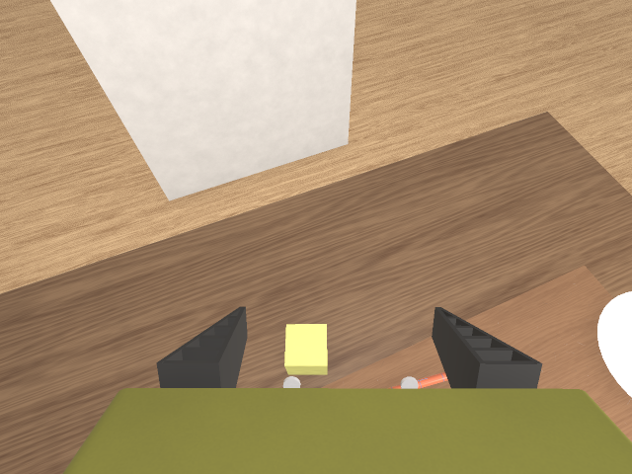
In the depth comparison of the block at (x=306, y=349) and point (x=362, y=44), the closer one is the block at (x=306, y=349).
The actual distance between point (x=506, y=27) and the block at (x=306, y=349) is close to 2.47 m.
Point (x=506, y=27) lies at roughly 2.24 m from the camera.
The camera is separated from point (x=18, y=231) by 1.63 m.
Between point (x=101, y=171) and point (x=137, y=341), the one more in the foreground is point (x=137, y=341).
